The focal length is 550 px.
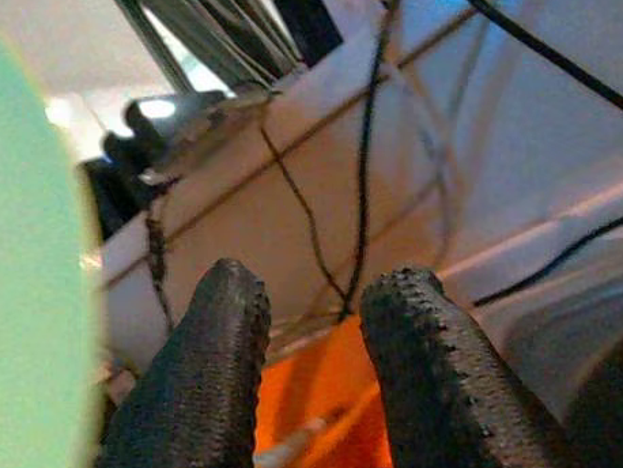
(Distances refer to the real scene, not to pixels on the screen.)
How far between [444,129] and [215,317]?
36.6 cm

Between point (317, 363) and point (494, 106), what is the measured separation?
0.226 metres

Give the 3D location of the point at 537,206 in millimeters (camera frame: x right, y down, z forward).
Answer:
(173, -21, 427)

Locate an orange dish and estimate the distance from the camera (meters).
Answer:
[317,455], 0.246 meters

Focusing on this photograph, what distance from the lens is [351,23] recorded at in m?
0.473

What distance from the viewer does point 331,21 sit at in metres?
0.490

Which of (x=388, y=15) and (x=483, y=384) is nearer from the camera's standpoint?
(x=483, y=384)

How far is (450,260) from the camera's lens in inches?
18.41

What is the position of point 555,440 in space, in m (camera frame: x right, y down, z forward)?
(0.029, 0.024, 0.065)

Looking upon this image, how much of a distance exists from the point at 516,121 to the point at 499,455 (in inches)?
14.95

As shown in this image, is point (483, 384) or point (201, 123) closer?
point (483, 384)

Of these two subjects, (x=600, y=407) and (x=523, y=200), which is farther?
(x=523, y=200)

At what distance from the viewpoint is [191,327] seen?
82 millimetres

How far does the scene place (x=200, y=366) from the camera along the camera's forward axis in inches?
2.84

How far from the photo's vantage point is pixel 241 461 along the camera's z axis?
67 mm

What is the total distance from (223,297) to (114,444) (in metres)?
0.031

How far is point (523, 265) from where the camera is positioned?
1.417ft

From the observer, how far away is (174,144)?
1.518 feet
